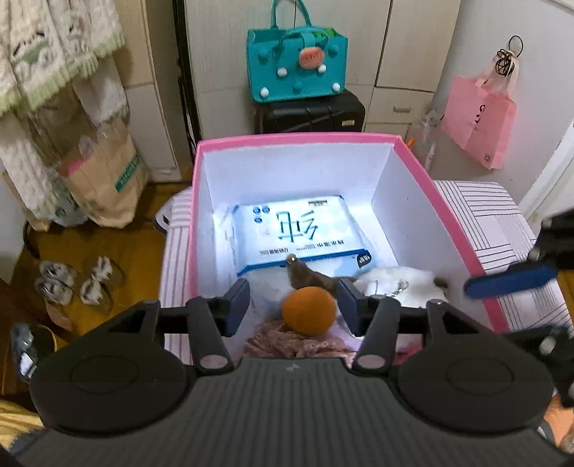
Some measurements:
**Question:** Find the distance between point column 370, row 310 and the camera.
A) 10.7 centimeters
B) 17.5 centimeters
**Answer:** A) 10.7 centimeters

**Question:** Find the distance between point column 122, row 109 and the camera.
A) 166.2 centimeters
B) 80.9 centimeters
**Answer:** B) 80.9 centimeters

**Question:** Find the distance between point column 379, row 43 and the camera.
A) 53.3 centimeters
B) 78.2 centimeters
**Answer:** B) 78.2 centimeters

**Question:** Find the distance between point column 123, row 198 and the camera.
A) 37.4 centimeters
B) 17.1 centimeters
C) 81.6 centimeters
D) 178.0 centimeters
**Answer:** C) 81.6 centimeters

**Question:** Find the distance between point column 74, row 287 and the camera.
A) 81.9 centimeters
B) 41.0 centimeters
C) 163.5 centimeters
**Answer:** A) 81.9 centimeters

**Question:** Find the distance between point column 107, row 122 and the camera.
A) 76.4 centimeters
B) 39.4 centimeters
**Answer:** A) 76.4 centimeters

